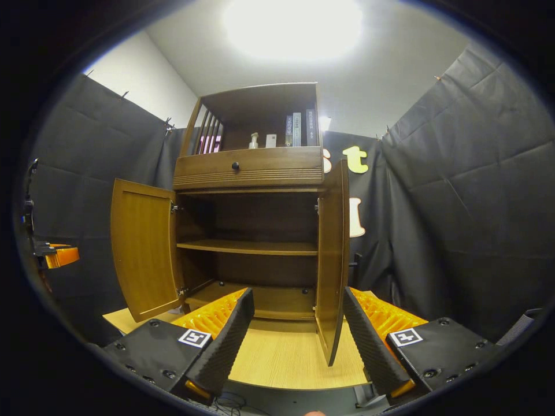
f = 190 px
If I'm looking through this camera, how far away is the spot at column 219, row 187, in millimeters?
610 mm.
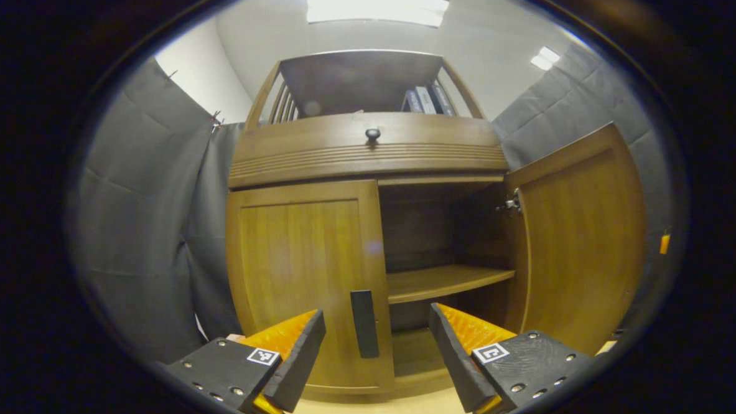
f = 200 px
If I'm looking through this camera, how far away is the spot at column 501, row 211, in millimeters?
374 mm.
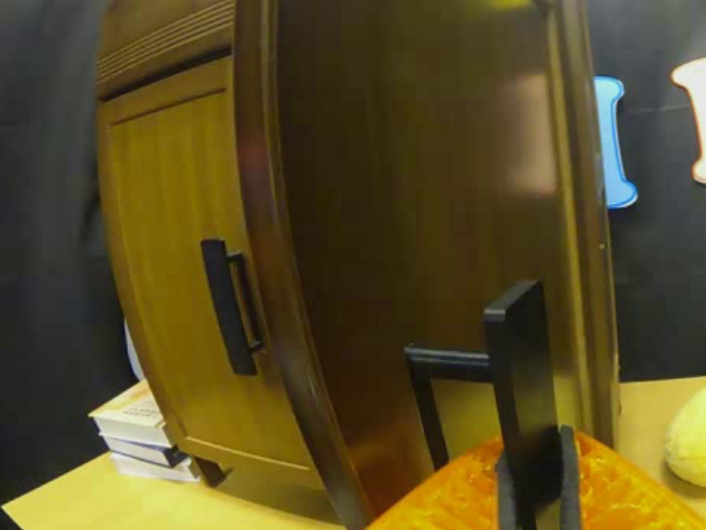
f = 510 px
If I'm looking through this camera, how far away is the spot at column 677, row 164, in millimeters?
922 mm.
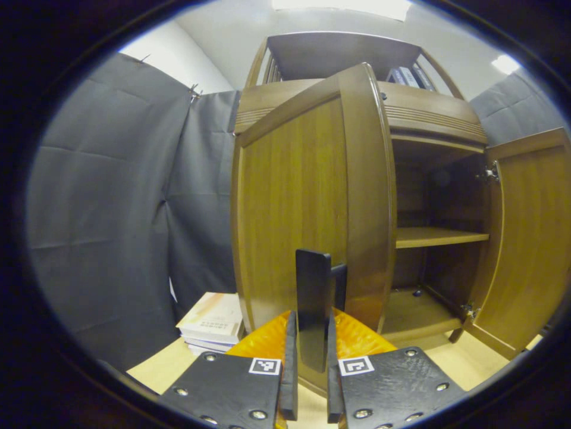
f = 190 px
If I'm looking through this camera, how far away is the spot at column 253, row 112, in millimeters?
338 mm.
